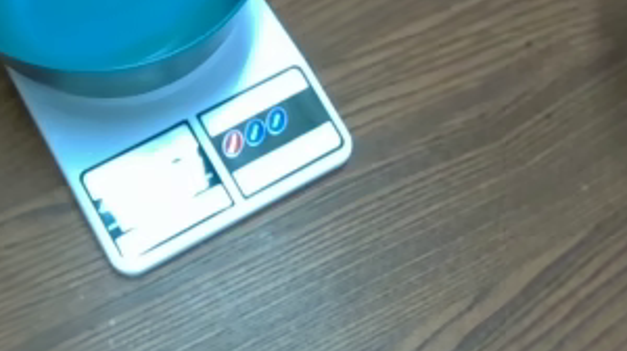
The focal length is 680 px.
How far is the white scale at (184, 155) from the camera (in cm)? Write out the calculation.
Physical size ~ 15.1 cm
Opposite edges: (65, 178), (299, 54)
Size in the image = sqrt((299 - 65)**2 + (178 - 54)**2) = 265 px
Depth = focal length * physical size / size in the image = 680 * 15.1 / 265 = 38.7 cm
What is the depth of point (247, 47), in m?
0.394
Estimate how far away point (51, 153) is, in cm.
39.3
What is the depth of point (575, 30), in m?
0.436
